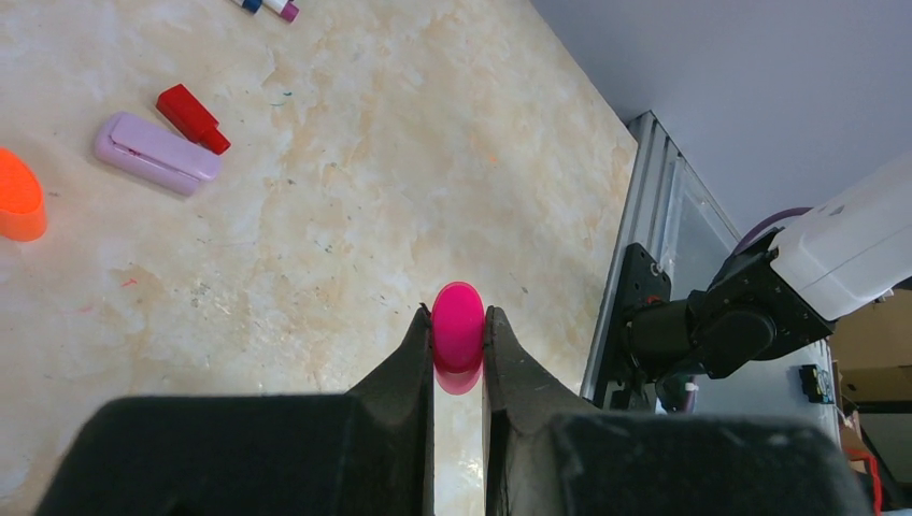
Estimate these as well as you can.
### How wide do my fingers need to spread to hold the pink pen cap at column 150, row 153? Use cm. No need to be exact. Reply in plain English.
Looks like 2cm.

### i need the depth for the pink pen cap at column 150, row 153
Use cm. No need to be exact. Reply in plain English.
19cm, roughly.

